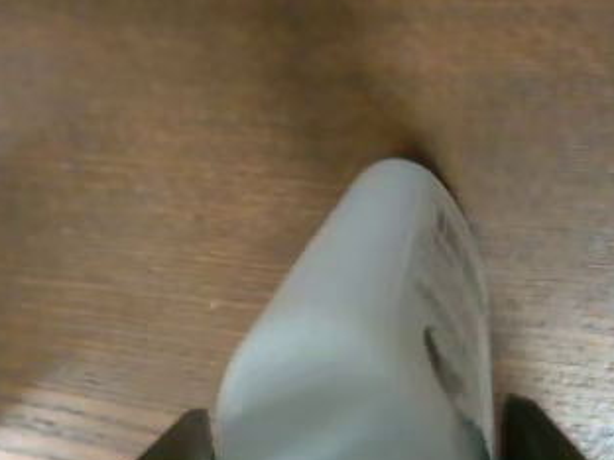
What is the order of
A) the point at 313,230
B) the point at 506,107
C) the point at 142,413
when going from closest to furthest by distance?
the point at 506,107 < the point at 313,230 < the point at 142,413

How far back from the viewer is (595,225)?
15.3cm

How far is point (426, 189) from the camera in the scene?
149mm

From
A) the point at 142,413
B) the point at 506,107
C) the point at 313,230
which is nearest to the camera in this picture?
the point at 506,107

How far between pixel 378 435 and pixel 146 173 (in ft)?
0.377

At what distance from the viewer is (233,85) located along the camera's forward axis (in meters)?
0.162

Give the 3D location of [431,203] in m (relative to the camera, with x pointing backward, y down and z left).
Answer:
(-0.148, -0.006, -0.029)

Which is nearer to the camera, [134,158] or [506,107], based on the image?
[506,107]

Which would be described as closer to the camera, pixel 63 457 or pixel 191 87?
pixel 191 87

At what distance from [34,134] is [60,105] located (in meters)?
0.012

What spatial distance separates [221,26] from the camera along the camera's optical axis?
0.517 ft

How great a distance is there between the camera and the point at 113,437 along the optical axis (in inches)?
8.25

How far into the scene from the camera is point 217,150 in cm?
16.9

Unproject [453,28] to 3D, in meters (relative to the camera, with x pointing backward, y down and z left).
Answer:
(-0.146, -0.047, -0.034)

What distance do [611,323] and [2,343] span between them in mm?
180

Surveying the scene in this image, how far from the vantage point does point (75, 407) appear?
0.686 ft

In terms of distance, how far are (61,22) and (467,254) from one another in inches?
4.72

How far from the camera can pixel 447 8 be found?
0.474 feet

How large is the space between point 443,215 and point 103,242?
0.321 feet

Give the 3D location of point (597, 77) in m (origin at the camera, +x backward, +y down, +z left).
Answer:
(-0.142, -0.035, -0.066)

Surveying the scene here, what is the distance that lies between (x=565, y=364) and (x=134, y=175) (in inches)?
4.97

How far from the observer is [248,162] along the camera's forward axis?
16.8 centimetres

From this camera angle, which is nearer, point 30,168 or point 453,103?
point 453,103
